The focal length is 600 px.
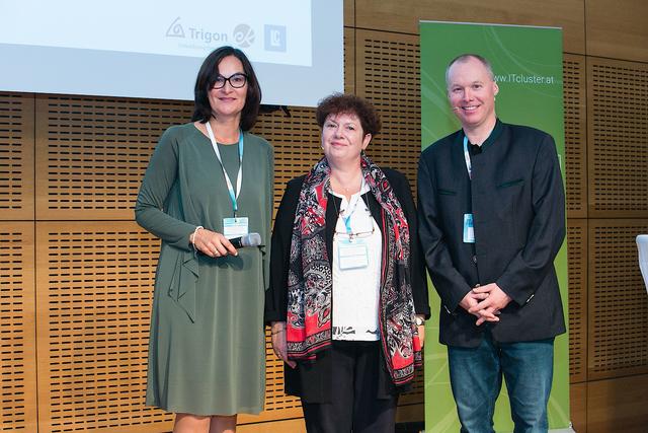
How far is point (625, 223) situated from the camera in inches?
168

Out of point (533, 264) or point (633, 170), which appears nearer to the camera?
point (533, 264)

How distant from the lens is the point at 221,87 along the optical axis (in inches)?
77.9

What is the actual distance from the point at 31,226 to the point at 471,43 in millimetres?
2416

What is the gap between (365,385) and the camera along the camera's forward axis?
1.82 metres

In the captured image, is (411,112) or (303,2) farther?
(411,112)

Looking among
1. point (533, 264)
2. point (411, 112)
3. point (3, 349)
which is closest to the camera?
point (533, 264)

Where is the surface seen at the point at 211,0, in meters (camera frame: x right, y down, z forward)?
(-0.55, -1.05, 2.93)

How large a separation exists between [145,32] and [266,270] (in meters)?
1.45

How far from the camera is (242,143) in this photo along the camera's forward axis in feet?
6.74

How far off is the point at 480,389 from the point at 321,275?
673 mm

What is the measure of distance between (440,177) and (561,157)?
157 centimetres

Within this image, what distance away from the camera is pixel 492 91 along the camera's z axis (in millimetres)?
2002

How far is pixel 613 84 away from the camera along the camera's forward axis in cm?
424

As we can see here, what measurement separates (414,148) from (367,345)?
217 centimetres

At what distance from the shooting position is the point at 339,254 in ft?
5.92

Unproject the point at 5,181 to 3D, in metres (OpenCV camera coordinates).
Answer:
(-1.56, -0.17, 2.96)

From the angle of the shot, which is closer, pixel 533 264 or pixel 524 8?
pixel 533 264

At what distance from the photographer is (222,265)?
1.94 metres

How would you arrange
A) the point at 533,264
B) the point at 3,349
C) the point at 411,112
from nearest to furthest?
the point at 533,264, the point at 3,349, the point at 411,112

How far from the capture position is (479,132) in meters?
2.01

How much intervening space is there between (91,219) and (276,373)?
4.39 ft

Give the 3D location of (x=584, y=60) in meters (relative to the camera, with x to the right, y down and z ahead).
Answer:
(1.79, -1.07, 4.16)
